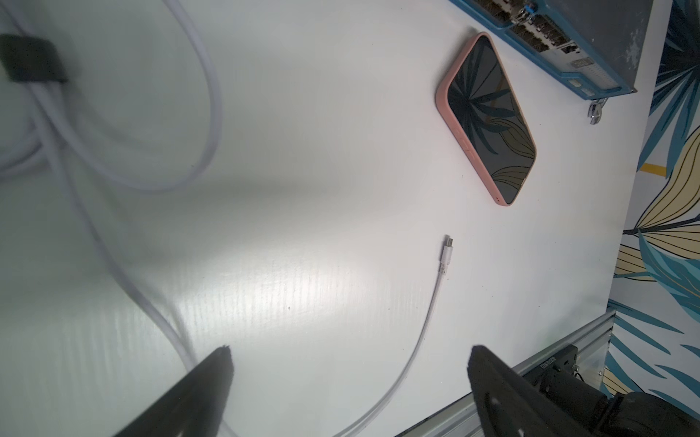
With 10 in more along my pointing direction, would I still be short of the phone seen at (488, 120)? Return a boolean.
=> false
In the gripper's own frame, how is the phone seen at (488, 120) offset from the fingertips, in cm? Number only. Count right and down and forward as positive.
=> (12.6, -6.1, 17.2)
